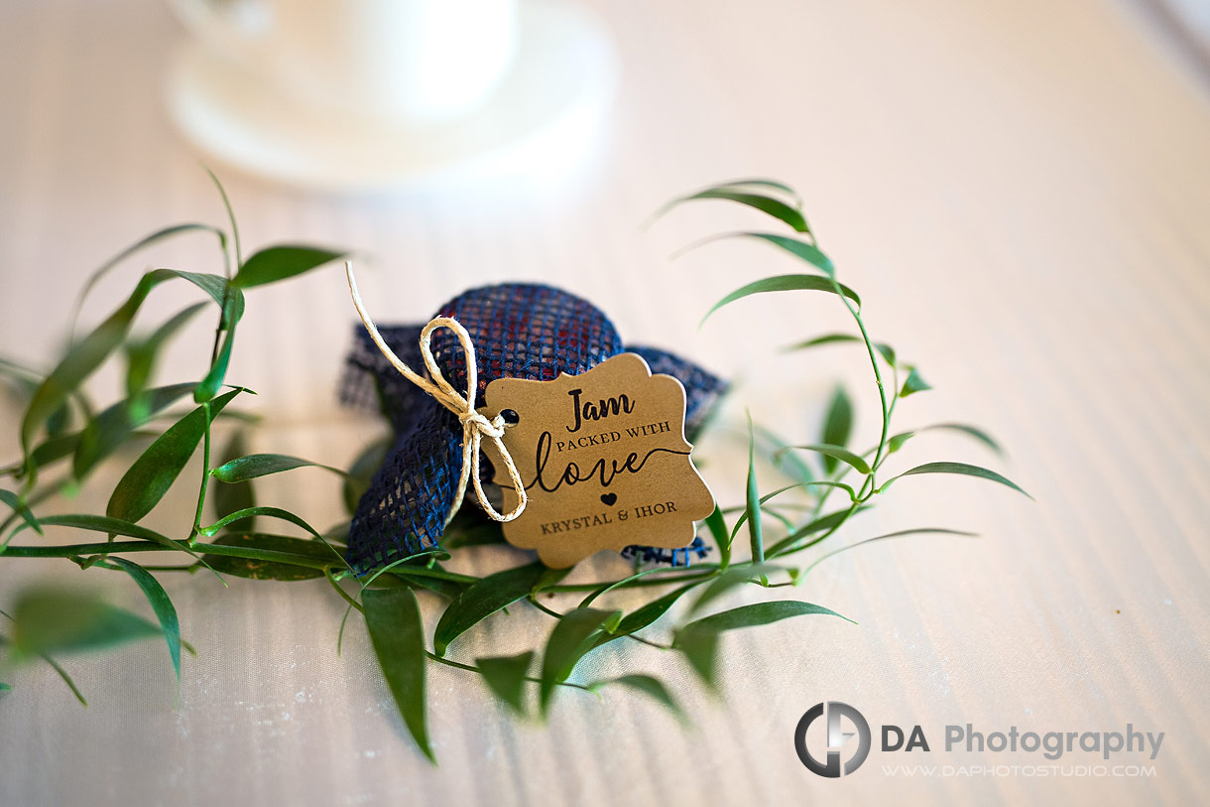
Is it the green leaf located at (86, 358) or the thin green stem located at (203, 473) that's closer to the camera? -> The closer one is the green leaf.
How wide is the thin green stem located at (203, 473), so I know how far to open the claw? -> About 0.2 cm, judging by the image.
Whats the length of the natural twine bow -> It measures roughly 7.4 cm.
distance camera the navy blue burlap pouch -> Its depth is about 33.1 cm.
